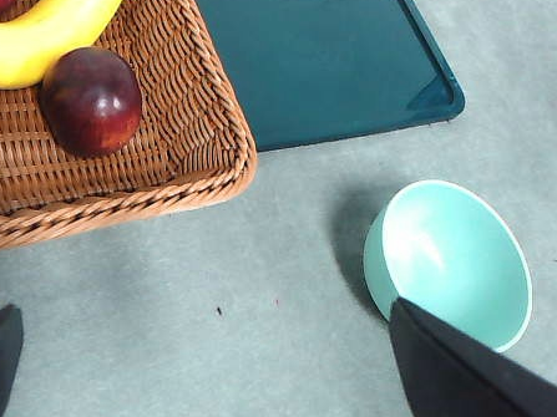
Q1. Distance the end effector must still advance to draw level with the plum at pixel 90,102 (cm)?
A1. 20.9

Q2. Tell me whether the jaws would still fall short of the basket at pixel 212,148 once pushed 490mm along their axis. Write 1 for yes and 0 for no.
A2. 0

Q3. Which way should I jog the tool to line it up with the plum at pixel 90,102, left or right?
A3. left

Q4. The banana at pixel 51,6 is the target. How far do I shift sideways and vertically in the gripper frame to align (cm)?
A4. left: 9.9, then up: 4.9

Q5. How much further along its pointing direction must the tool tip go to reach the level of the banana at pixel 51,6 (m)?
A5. 0.263

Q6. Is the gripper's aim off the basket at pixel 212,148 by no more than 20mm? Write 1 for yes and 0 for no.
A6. 0

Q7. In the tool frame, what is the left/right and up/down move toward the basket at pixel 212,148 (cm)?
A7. right: 0.1, then down: 3.6

